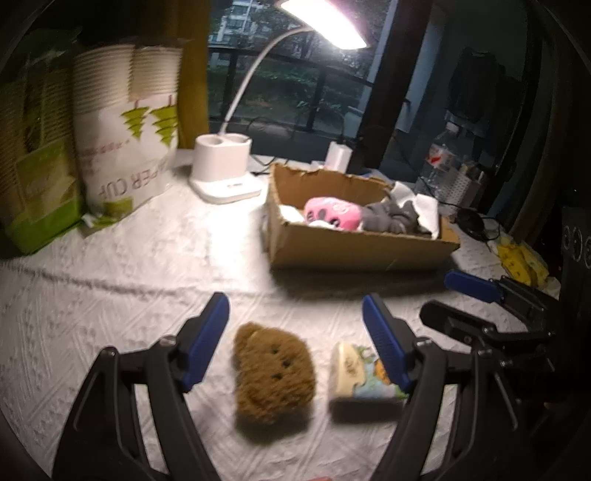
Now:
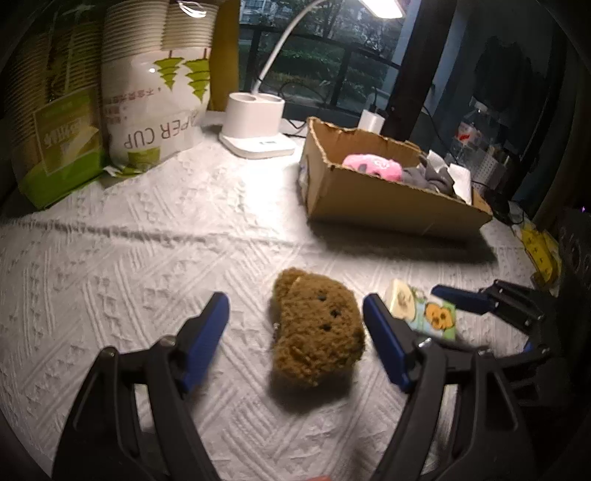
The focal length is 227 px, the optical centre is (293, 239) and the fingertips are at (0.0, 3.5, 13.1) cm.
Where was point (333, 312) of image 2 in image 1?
[284, 364]
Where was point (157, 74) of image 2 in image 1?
[125, 126]
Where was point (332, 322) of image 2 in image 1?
[283, 372]
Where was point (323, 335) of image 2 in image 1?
[275, 383]
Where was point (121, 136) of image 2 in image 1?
[96, 187]
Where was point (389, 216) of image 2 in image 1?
[349, 259]
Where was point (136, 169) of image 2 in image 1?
[111, 218]
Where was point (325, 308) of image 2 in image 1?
[276, 360]
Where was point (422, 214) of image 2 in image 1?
[383, 254]
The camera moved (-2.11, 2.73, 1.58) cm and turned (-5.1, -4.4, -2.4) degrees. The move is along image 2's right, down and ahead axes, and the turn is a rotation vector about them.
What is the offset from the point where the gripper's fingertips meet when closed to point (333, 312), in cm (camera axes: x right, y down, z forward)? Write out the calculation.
Same point in image 1: (284, 364)
Lens distortion: too large to triangulate
Depth by eye ≈ 12.4 cm
Right of the camera ≈ 2.3 cm
Down from the camera ≈ 4.2 cm
Offset = (right, down, depth) − fingertips = (2.3, 4.2, 12.4) − (0.0, 3.5, 13.1) = (2.3, 0.7, -0.7) cm
Would the fingertips close on that exact spot? maybe
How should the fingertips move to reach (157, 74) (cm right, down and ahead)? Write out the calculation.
Same point in image 1: (125, 126)
Lens distortion: too large to triangulate
Depth by eye ≈ 15.6 cm
Right of the camera ≈ -14.1 cm
Down from the camera ≈ -17.1 cm
Offset = (right, down, depth) − fingertips = (-14.1, -17.1, 15.6) − (0.0, 3.5, 13.1) = (-14.1, -20.6, 2.5) cm
Would the fingertips close on that exact spot? no
